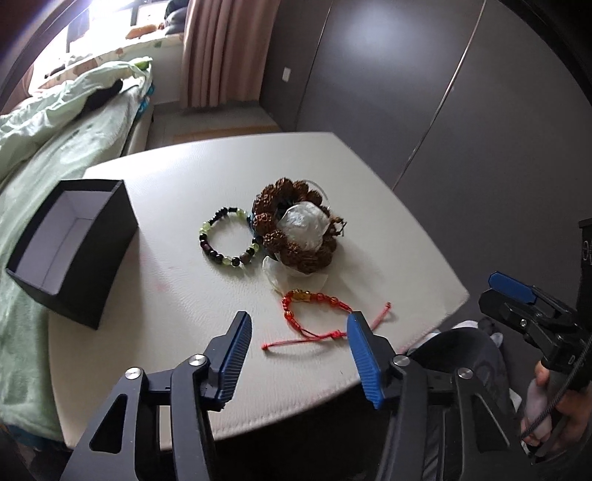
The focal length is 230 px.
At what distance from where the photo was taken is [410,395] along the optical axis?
5.7 centimetres

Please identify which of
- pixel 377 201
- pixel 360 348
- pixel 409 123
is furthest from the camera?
pixel 409 123

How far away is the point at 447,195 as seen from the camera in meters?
0.513

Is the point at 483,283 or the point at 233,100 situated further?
the point at 233,100

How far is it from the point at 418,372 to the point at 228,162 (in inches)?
11.54

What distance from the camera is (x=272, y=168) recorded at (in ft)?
0.913

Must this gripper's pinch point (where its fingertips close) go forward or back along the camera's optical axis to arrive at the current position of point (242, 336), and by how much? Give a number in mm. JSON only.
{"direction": "back", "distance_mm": 30}

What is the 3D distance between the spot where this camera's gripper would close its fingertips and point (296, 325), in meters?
0.038

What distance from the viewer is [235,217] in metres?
0.221

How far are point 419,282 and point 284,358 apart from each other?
0.523 feet

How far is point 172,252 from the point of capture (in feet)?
0.597

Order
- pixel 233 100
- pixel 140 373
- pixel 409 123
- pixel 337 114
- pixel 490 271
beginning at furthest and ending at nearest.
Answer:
pixel 233 100, pixel 337 114, pixel 409 123, pixel 490 271, pixel 140 373

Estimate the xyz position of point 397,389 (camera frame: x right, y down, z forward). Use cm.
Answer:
(3.4, 4.6, 6.4)

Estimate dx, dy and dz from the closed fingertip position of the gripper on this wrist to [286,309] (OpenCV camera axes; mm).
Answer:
(-8, 5, 40)

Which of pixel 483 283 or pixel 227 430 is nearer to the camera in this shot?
pixel 227 430

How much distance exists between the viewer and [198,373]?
2.73 inches

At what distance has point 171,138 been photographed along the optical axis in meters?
1.045

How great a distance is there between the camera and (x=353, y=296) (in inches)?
7.59

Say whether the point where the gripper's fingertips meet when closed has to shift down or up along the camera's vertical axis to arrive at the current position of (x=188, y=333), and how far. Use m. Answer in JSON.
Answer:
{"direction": "down", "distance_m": 0.021}

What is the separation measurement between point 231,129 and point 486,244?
138.4 cm

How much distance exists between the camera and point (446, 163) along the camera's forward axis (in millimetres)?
485

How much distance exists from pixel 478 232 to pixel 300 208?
0.536m

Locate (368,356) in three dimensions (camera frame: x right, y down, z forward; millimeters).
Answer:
(28, 39, 81)

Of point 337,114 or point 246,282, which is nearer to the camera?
point 246,282

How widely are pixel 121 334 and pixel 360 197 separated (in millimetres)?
295

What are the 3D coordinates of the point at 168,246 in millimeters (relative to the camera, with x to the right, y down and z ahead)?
(-118, -10, 184)

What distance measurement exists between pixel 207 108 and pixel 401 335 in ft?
6.016
